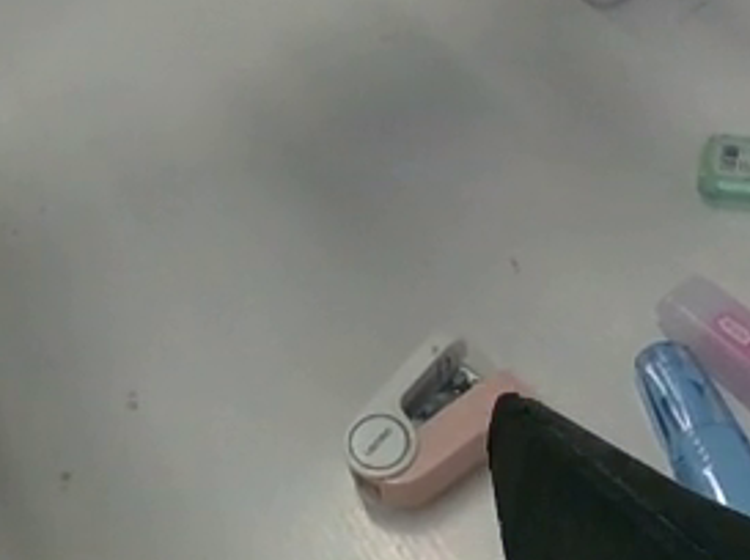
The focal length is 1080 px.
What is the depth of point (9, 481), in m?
0.432
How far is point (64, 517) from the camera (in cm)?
41.6
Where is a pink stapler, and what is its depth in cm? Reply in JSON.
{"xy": [418, 440], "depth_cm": 36.7}
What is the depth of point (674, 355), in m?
0.373
